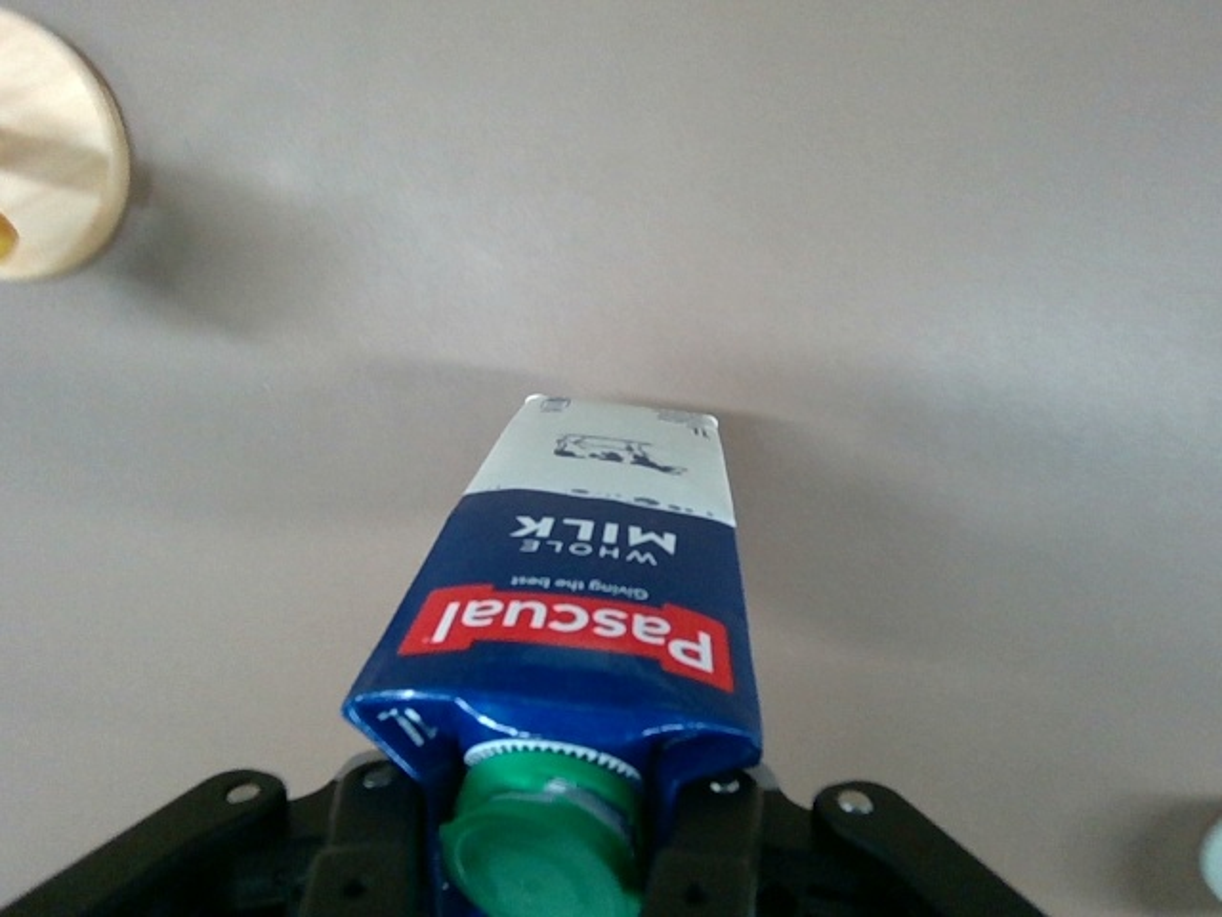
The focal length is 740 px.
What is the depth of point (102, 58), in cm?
36.7
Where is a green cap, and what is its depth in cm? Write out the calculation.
Location: (541, 835)
Endpoints: (442, 833), (634, 833)
Apparent size = 634 - 442 = 192 px
Physical size: about 2.8 cm
Distance = focal length * physical size / apparent size = 740 * 2.8 / 192 = 10.8 cm
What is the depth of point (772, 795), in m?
0.12
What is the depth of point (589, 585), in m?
0.14
